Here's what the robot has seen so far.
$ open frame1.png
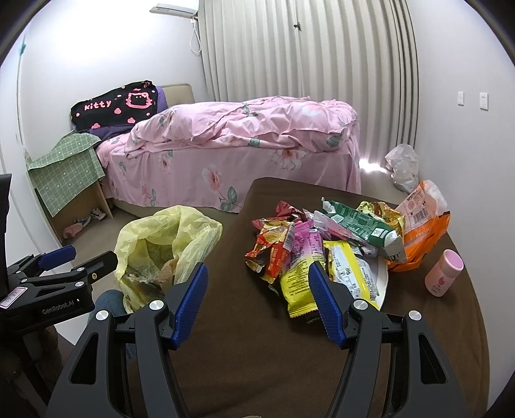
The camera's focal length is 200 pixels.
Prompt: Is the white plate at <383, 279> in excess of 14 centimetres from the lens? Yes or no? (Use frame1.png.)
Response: yes

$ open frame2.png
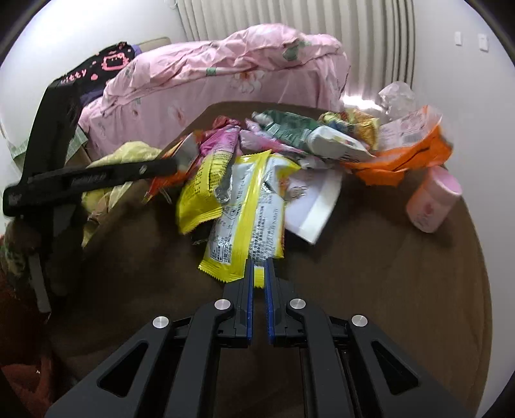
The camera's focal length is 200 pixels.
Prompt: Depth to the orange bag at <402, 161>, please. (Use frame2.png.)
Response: about 16.1 centimetres

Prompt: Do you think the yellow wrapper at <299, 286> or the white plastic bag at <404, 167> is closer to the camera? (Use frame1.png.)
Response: the yellow wrapper

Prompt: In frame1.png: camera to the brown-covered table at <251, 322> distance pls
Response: about 21.3 centimetres

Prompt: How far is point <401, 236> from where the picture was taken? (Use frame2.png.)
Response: about 17.5 centimetres

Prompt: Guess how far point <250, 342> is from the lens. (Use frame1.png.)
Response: about 19.0 centimetres

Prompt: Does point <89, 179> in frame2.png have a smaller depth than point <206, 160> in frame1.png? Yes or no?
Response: yes

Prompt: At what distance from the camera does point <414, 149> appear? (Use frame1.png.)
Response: about 158.5 centimetres

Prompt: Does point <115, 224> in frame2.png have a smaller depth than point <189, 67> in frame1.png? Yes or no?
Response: yes

